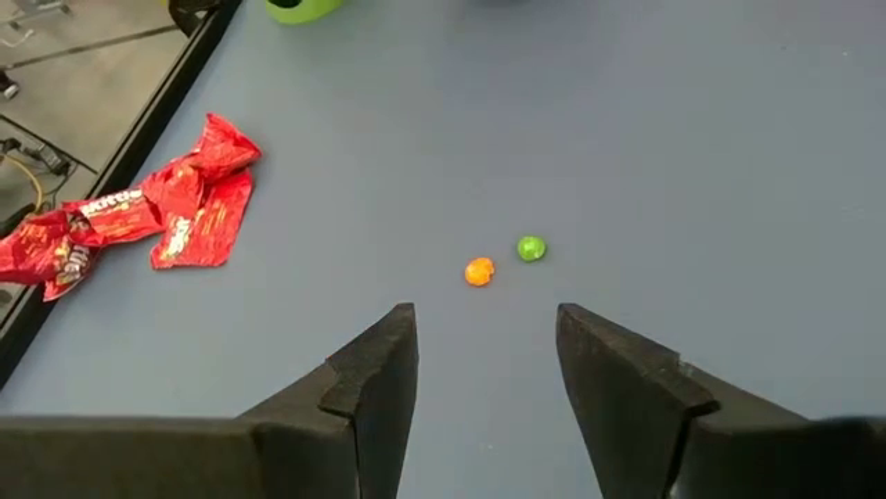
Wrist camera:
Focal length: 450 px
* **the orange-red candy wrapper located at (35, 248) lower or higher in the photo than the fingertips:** higher
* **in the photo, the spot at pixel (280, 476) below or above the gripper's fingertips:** below
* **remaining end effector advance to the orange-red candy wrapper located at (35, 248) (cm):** 21.2
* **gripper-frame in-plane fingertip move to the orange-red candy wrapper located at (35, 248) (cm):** left 31.5 and down 5.3
